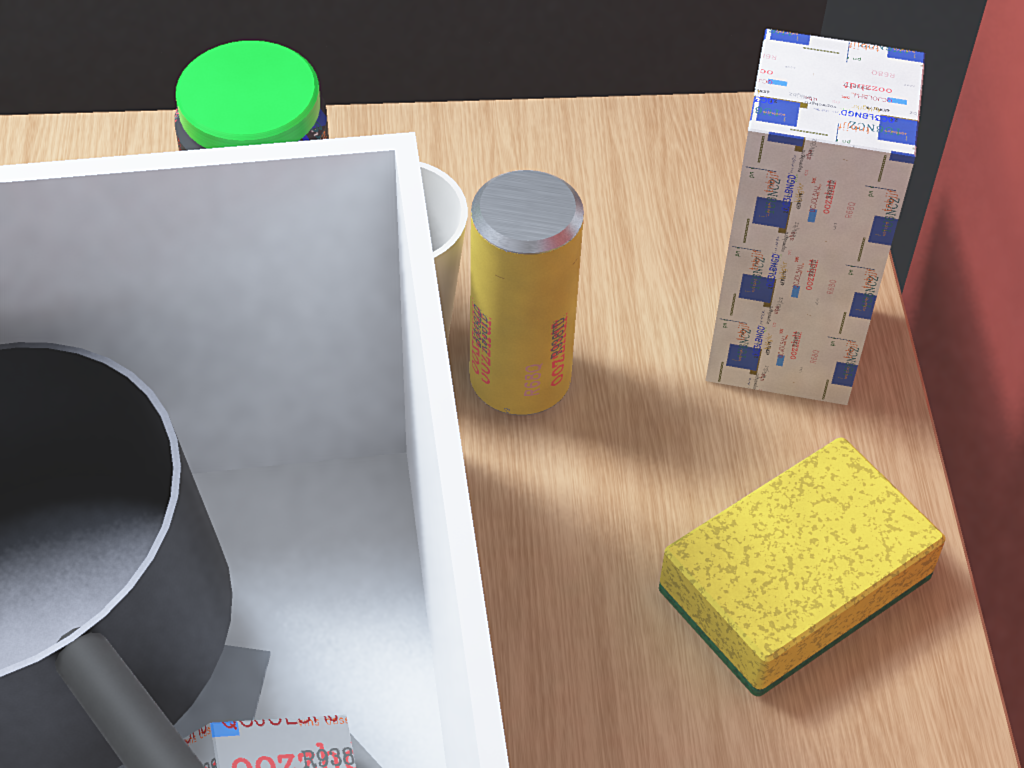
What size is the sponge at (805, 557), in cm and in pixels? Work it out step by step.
Real size ≈ 12.0 cm
Edges: (697, 633), (900, 492)
Size in pixels = √((900 − 697)² + (633 − 492)²) = 247 px
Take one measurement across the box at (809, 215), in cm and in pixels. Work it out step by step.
Real size ≈ 7.4 cm
Edges: (736, 203), (894, 230)
Size in pixels = √((894 − 736)² + (230 − 203)²) = 160 px
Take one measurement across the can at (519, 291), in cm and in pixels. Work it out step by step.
Real size ≈ 5.2 cm
Edges: (470, 291), (577, 293)
Size in pixels = √((577 − 470)² + (293 − 291)²) = 107 px
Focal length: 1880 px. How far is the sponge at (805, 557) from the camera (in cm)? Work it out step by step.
Distance from the camera = focal length × real size ÷ size in pixels = 1880 × 12.0 ÷ 247 = 91.3 cm
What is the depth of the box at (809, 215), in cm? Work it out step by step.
Distance from the camera = focal length × real size ÷ size in pixels = 1880 × 7.4 ÷ 160 = 87.0 cm
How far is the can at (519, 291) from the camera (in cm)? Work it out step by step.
Distance from the camera = focal length × real size ÷ size in pixels = 1880 × 5.2 ÷ 107 = 91.4 cm
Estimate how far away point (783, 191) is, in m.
0.865
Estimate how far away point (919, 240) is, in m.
1.252
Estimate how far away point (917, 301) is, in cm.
126.2
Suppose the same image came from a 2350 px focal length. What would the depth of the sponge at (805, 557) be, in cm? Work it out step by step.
Distance from the camera = focal length × real size ÷ size in pixels = 2350 × 12.0 ÷ 247 = 114.2 cm
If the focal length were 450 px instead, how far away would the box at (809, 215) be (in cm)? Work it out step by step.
Distance from the camera = focal length × real size ÷ size in pixels = 450 × 7.4 ÷ 160 = 20.8 cm
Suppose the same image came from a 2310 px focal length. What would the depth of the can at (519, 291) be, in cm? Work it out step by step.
Distance from the camera = focal length × real size ÷ size in pixels = 2310 × 5.2 ÷ 107 = 112.3 cm
